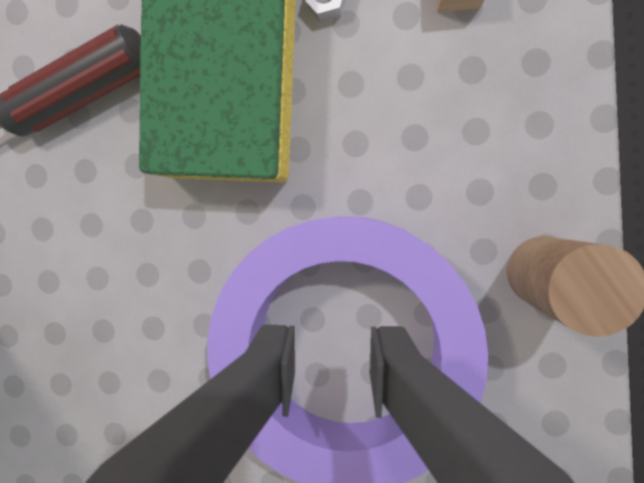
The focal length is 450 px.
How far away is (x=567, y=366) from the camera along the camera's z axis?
187 mm

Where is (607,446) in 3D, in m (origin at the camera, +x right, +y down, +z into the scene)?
(0.120, 0.086, 0.187)

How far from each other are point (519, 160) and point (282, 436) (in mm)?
149

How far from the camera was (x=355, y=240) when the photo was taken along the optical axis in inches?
6.72

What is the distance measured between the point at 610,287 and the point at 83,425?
0.233 metres

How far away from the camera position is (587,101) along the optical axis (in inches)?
7.05

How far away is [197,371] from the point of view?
208mm

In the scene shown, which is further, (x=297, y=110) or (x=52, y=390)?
(x=52, y=390)

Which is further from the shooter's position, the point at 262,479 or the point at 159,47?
the point at 262,479

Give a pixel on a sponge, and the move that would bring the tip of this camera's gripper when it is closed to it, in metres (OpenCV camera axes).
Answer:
(216, 89), offset (-0.043, -0.092, 0.031)

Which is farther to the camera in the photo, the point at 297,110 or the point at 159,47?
the point at 297,110

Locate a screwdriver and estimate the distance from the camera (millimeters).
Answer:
[54,91], 187 millimeters

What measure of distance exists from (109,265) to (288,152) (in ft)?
0.330

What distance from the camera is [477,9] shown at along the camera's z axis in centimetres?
18.2

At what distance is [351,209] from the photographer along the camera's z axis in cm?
19.4

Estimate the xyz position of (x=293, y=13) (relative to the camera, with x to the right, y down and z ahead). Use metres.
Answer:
(-0.012, -0.095, 0.186)

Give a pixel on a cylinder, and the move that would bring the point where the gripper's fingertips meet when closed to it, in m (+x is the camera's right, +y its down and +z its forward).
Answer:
(580, 283), offset (0.078, -0.021, 0.000)

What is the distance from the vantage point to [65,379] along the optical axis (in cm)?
21.7

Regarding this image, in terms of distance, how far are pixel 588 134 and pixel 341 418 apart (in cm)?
15.9

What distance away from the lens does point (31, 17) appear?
20.7 cm
